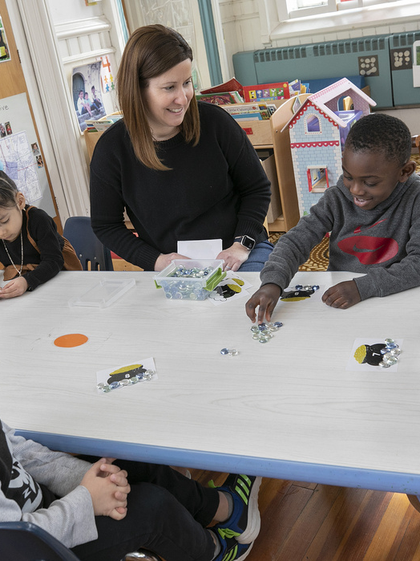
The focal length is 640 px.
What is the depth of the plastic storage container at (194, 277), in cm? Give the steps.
Endpoints: (154, 277), (224, 278)
Real size ≈ 18.1 cm
Apparent size = sqrt((224 - 154)^2 + (278 - 277)^2) = 70 px
Distance from the camera = focal length * real size / apparent size = 640 * 18.1 / 70 = 165.5 cm
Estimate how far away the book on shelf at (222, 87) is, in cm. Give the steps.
Endpoints: (200, 91), (242, 91)
Real size ≈ 25.9 cm
Apparent size = 242 - 200 = 42 px
Distance from the camera = focal length * real size / apparent size = 640 * 25.9 / 42 = 394.7 cm
